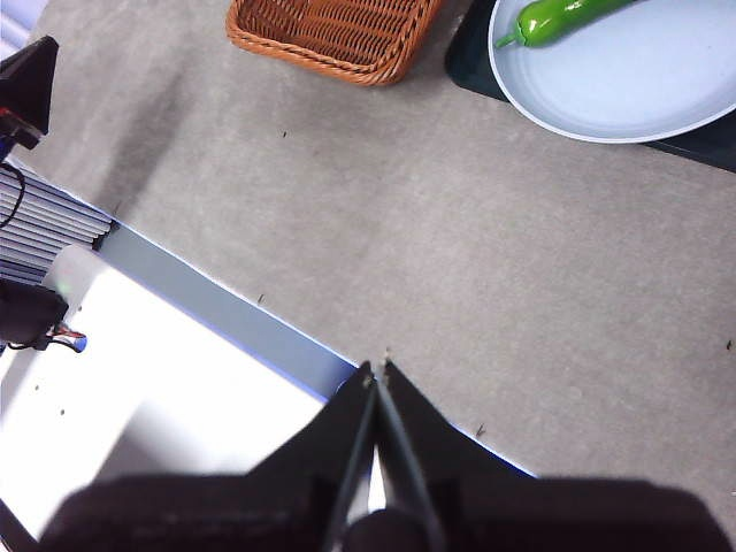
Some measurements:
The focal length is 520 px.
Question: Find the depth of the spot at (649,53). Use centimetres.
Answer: Around 37.0 centimeters.

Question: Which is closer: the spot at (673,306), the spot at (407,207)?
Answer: The spot at (673,306), it seems.

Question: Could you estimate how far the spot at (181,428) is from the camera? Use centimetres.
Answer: The spot at (181,428) sits about 46.1 centimeters away.

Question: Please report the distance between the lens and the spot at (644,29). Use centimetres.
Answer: Maybe 37.4 centimeters.

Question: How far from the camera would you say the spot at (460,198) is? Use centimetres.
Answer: That's 40.8 centimeters.

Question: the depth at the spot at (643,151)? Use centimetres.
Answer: Close to 36.2 centimeters.

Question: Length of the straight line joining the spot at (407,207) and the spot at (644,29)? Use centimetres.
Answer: I'd say 21.3 centimeters.

